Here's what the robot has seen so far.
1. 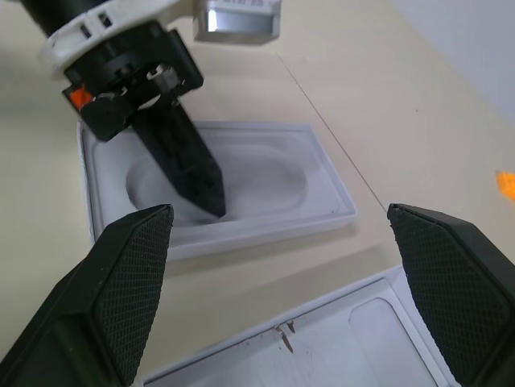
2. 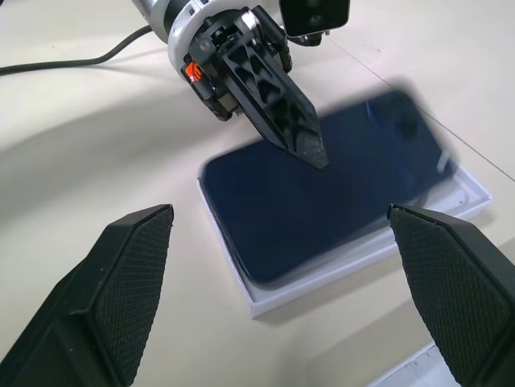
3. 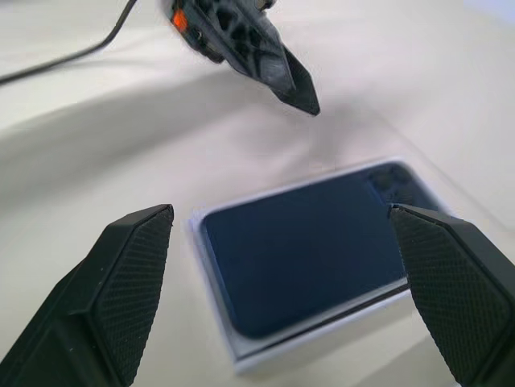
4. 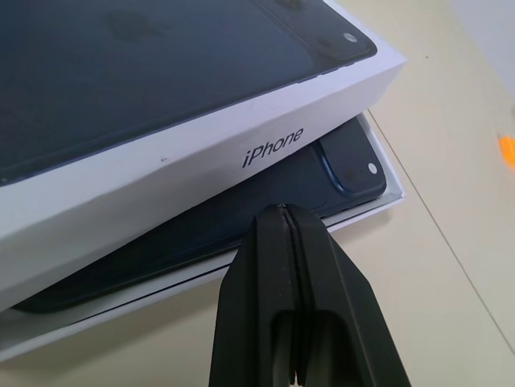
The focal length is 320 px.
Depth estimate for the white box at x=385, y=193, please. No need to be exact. around 0.16 m
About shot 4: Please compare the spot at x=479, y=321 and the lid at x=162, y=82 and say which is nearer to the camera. the lid at x=162, y=82
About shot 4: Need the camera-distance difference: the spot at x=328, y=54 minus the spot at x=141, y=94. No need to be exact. around 0.04 m
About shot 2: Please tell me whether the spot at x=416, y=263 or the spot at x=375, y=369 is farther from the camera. the spot at x=375, y=369
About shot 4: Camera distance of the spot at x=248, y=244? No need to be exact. around 0.08 m
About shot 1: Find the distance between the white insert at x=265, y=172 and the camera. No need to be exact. around 0.24 m
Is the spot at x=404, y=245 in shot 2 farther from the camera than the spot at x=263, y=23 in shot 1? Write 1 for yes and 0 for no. 0
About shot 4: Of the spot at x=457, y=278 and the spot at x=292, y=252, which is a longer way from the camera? the spot at x=457, y=278
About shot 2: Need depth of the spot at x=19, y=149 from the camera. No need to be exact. around 0.26 m
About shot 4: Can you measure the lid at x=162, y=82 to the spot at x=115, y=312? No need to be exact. around 0.07 m
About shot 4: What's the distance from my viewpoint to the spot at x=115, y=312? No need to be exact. around 0.09 m
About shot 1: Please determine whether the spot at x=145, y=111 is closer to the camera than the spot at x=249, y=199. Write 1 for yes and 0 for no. 1
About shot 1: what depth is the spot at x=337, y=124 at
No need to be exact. around 0.32 m
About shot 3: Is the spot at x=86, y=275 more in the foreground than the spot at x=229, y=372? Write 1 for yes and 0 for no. 1
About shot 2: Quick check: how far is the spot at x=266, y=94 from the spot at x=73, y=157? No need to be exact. around 0.17 m
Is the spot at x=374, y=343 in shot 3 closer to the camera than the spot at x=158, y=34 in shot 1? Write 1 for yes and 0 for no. 0
